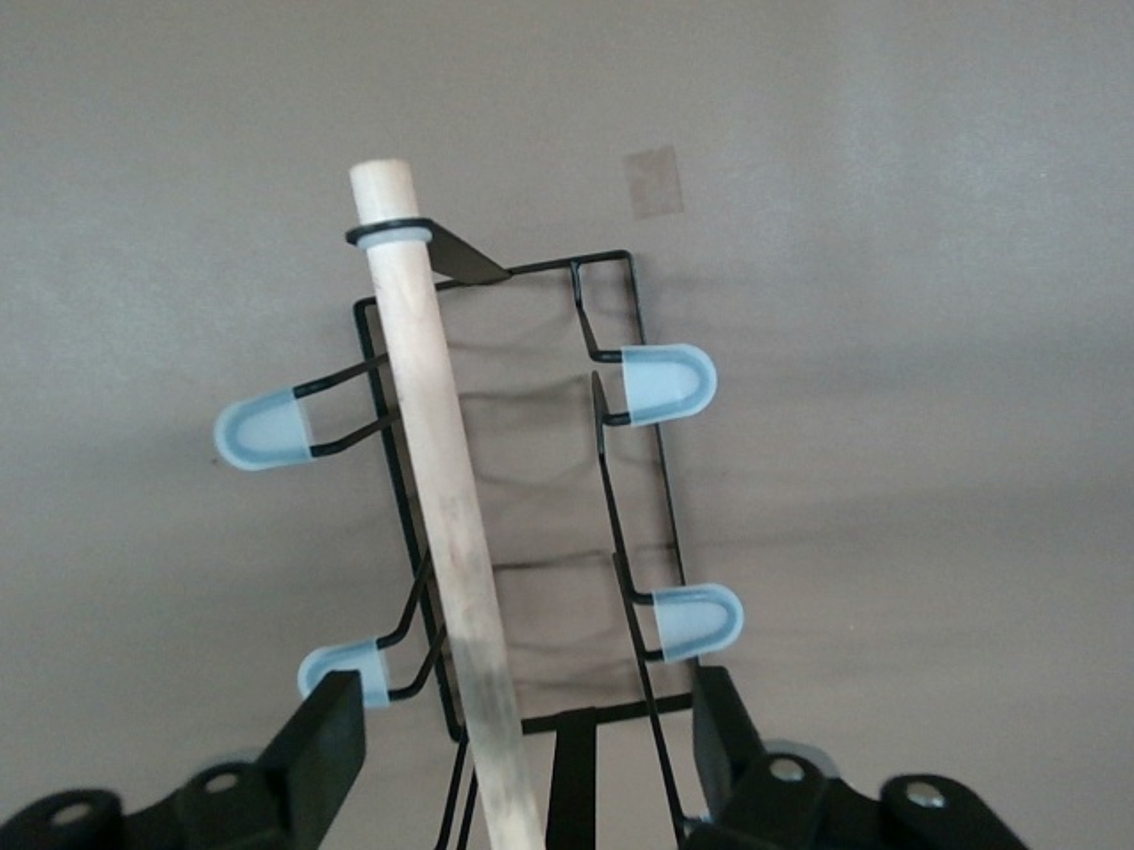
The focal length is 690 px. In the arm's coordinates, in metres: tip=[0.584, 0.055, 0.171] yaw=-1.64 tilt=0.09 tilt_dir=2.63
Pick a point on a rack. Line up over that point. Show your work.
Rack: at (605, 464)
Spot straight below the gripper: (565, 497)
Offset right in the image ≈ 0.019 m
Offset up in the image ≈ 0.015 m
Image right, in the arm's axes = (cos(yaw), sin(yaw)) = (cos(-1.64), sin(-1.64)) = (-0.069, -0.998)
Image up, in the arm's axes = (-sin(yaw), cos(yaw)) = (0.998, -0.069)
Move = offset right * image right + offset up * image up = 0.019 * (-0.069, -0.998) + 0.015 * (0.998, -0.069) = (0.014, -0.020) m
New position = tip + move = (0.584, 0.055) + (0.014, -0.020) = (0.598, 0.035) m
Length of the move = sqrt(0.014^2 + (-0.020)^2) = 0.024 m
Lined up before the move (within 0.02 m)? 0.024 >= 0.02, so no
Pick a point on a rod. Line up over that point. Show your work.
Rod: at (452, 514)
Spot straight below the gripper: (565, 497)
Offset right in the image ≈ -0.016 m
Offset up in the image ≈ 0.044 m (measured in the arm's xy plane; from this camera angle, the point appears below the landing spot)
Image right, in the arm's axes = (cos(yaw), sin(yaw)) = (cos(-1.64), sin(-1.64)) = (-0.069, -0.998)
Image up, in the arm's axes = (-sin(yaw), cos(yaw)) = (0.998, -0.069)
Move = offset right * image right + offset up * image up = -0.016 * (-0.069, -0.998) + 0.044 * (0.998, -0.069) = (0.045, 0.013) m
New position = tip + move = (0.584, 0.055) + (0.045, 0.013) = (0.629, 0.068) m
Length of the move = sqrt(0.045^2 + 0.013^2) = 0.047 m
Lined up before the move (within 0.02 m)? 0.047 >= 0.02, so no
